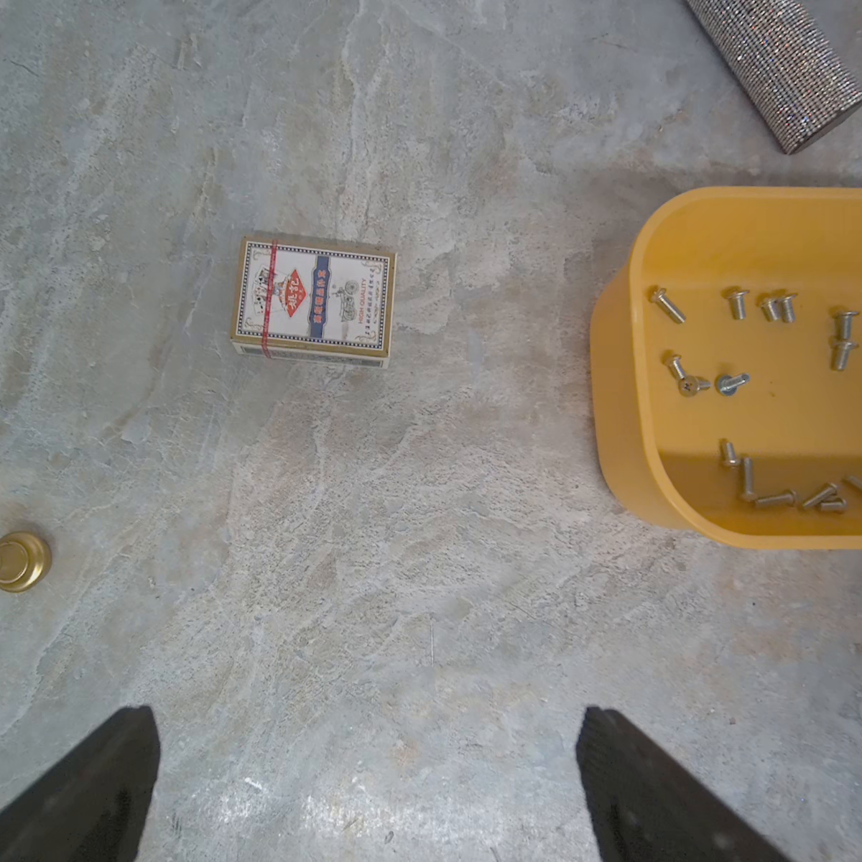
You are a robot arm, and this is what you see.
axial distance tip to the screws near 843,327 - 226 mm
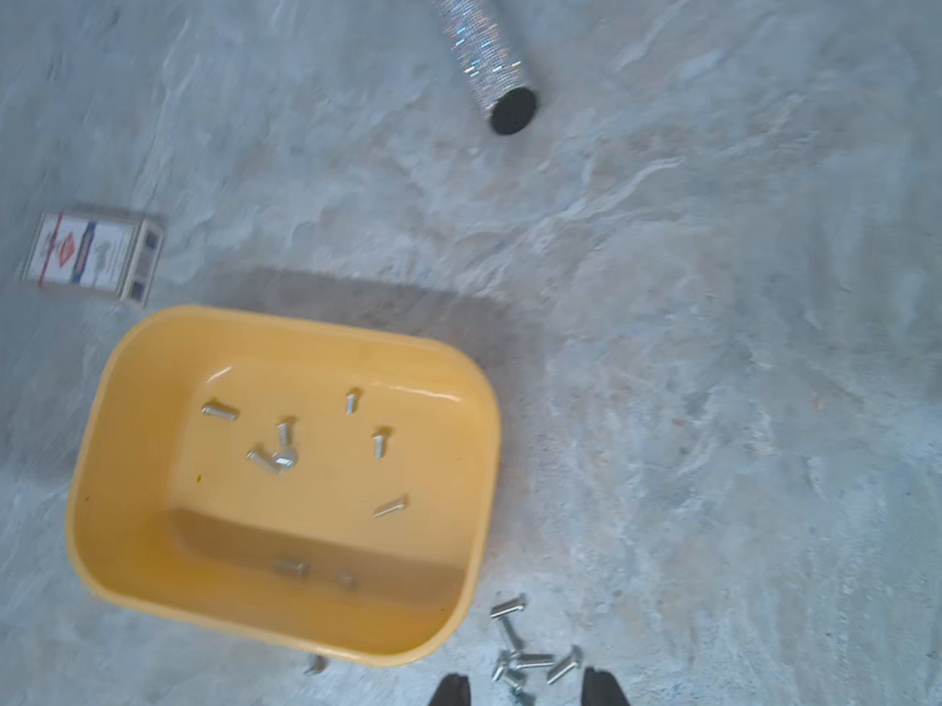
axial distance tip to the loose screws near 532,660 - 150 mm
